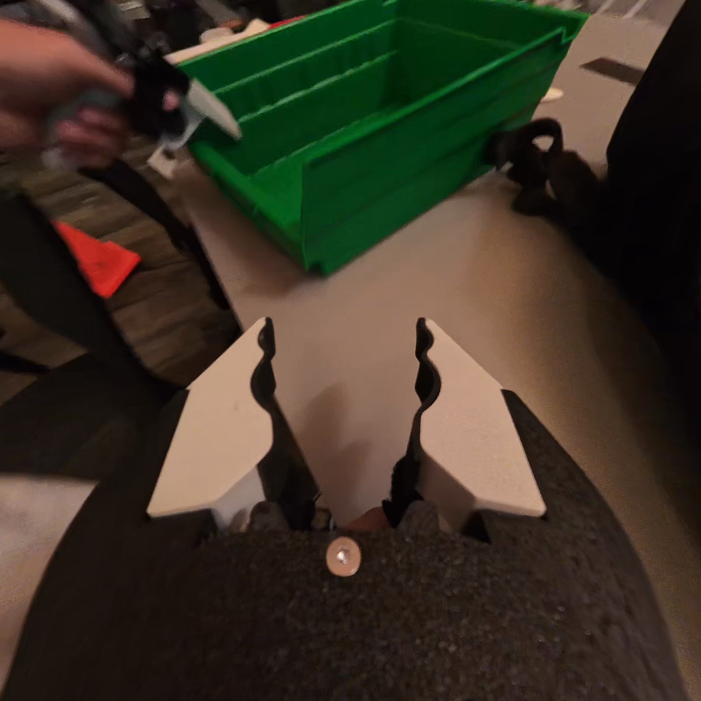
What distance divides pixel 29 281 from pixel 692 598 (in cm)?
87.8

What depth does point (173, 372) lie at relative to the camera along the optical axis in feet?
4.674

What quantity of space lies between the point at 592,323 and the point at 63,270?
0.668m

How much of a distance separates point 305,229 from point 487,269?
153 mm

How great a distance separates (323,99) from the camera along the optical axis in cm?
33.7

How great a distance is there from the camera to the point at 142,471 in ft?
0.220

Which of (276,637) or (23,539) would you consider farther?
(23,539)

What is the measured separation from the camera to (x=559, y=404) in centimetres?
19.0

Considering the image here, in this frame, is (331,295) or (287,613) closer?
(287,613)

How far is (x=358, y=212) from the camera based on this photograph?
8.81 inches

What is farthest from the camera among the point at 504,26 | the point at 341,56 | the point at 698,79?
the point at 341,56

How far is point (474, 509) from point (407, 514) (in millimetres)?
14

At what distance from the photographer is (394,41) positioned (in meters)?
0.351

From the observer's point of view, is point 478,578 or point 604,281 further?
point 604,281

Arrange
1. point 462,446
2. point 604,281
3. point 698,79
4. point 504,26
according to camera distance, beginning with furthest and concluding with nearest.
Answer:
point 504,26 → point 604,281 → point 698,79 → point 462,446

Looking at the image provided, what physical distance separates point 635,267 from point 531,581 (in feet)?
0.801

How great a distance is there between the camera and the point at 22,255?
0.475 meters

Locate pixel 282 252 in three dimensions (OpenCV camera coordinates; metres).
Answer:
(-0.063, -0.091, 0.277)

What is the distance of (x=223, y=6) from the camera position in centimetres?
207.1

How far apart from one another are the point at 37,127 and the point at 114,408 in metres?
0.560

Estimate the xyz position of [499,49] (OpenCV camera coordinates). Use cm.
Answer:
(14.2, -28.6, 28.3)

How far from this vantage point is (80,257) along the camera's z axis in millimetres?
1611

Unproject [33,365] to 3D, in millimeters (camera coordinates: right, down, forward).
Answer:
(-931, 44, 873)
